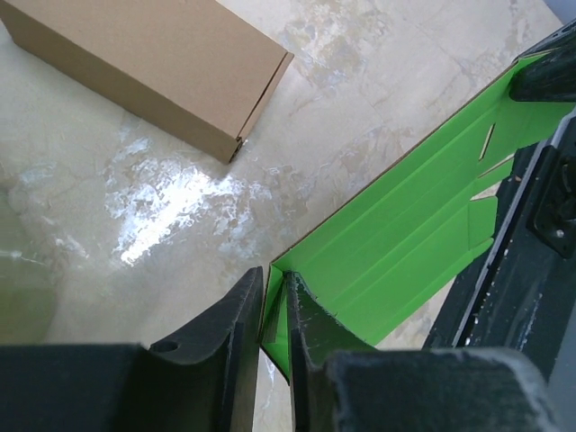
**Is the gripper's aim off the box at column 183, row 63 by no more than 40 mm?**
No.

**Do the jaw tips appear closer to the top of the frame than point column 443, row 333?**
Yes.

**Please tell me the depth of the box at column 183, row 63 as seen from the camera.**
About 244 mm.

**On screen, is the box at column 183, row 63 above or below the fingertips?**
Above.

